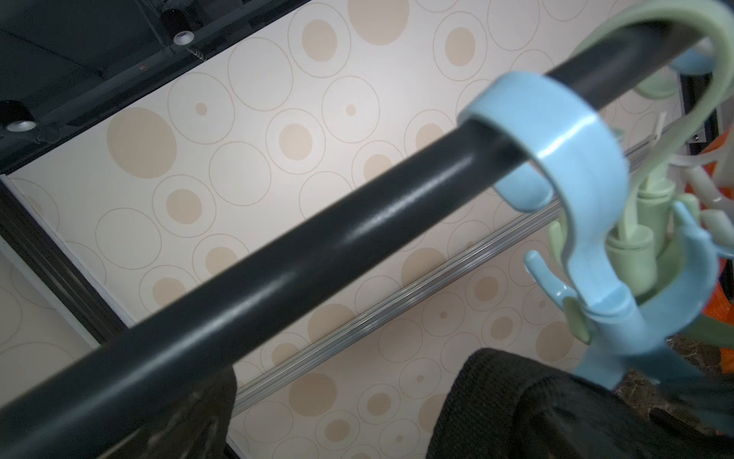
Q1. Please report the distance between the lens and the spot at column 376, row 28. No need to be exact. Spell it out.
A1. forty-four centimetres

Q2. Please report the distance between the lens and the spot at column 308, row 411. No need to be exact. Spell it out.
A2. fifty-seven centimetres

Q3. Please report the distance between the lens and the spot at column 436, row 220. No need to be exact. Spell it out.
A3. six centimetres

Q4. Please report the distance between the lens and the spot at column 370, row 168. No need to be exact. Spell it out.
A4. forty-eight centimetres

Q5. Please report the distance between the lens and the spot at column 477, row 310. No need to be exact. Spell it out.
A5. fifty-nine centimetres

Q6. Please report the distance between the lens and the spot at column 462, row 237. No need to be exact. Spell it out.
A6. fifty-four centimetres

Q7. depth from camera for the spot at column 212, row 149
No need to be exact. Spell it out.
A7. forty-four centimetres

